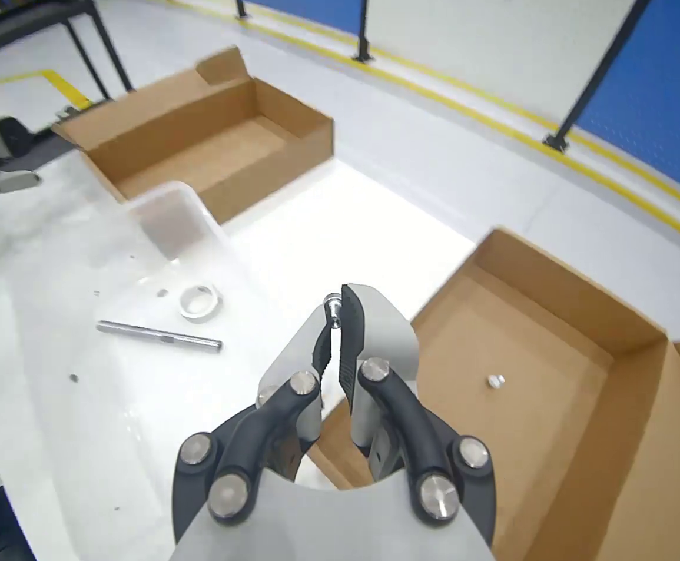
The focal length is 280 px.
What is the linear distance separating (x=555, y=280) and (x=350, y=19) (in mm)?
2417

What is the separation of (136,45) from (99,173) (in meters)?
2.807

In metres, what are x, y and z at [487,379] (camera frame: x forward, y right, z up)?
(0.301, 0.159, -0.112)

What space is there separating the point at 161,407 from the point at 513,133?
77.67 inches

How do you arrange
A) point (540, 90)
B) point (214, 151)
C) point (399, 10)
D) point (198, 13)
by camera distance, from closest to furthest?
1. point (214, 151)
2. point (540, 90)
3. point (399, 10)
4. point (198, 13)

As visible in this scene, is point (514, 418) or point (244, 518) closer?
point (244, 518)

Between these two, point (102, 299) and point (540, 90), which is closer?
point (102, 299)

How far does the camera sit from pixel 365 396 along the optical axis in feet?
0.274

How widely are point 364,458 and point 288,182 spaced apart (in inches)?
15.78

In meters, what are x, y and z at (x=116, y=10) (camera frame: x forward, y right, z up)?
(2.794, -2.395, 2.901)

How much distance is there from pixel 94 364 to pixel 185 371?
0.099 metres

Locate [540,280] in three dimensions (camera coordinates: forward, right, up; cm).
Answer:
(32.8, 23.7, -0.3)

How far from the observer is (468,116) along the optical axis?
5.564ft

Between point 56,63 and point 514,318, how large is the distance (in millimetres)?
3887

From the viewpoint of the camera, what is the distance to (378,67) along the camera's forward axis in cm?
189.8

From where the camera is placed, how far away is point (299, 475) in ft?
0.834

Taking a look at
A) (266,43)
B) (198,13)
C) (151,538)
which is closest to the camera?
(151,538)

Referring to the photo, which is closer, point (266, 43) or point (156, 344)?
point (156, 344)

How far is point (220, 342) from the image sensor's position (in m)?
0.312

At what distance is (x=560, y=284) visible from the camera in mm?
313

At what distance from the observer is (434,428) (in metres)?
0.071

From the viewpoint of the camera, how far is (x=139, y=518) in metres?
0.215

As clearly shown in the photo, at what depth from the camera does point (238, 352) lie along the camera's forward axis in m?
0.316
